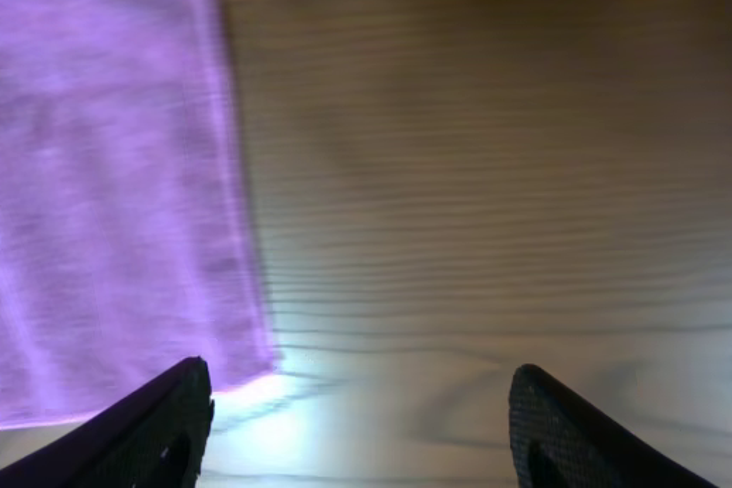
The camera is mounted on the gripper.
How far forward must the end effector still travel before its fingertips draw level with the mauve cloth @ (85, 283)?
0.112 metres
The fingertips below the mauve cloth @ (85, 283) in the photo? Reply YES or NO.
YES
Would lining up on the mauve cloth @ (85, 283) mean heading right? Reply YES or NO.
NO
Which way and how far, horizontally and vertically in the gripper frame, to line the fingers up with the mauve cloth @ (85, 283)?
left by 0.130 metres and down by 0.040 metres
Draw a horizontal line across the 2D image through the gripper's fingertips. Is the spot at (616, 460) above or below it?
below
